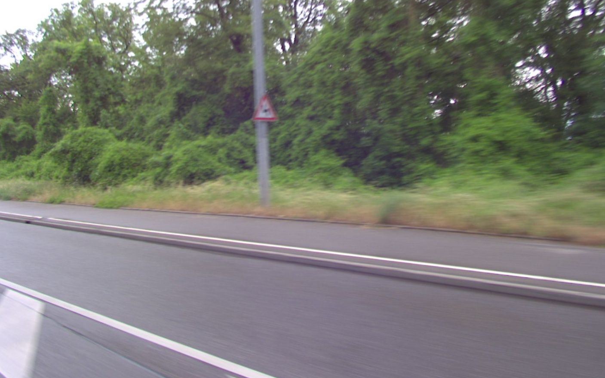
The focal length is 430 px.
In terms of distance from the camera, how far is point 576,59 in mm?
17798

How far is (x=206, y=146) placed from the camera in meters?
18.2

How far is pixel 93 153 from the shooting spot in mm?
20623

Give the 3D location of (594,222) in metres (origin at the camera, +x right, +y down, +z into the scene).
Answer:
(5.03, 0.56, 8.02)

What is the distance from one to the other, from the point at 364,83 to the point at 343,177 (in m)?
4.16

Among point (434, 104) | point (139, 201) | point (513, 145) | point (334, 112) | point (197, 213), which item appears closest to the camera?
point (197, 213)

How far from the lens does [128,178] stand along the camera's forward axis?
19.1 meters

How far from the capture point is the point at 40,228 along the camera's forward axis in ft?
39.8

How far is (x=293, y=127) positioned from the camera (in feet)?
65.2

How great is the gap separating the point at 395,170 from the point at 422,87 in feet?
10.8

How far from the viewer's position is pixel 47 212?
51.1ft

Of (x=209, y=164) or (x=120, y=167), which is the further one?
(x=120, y=167)

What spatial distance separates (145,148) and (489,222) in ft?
56.8

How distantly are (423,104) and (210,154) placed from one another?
8.68 m

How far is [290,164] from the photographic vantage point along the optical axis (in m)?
19.5

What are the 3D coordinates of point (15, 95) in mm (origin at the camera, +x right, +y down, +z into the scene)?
(-40716, -12891, 56869)

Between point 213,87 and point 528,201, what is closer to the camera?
point 528,201

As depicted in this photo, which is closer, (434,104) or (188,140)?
(434,104)

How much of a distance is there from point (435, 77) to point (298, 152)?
25.4ft

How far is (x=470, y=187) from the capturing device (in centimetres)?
1122

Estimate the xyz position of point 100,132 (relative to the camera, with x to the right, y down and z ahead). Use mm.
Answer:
(-10638, -2898, 21603)

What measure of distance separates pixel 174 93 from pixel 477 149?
47.7ft

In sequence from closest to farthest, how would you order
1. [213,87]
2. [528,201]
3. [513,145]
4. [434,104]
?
[528,201], [513,145], [434,104], [213,87]
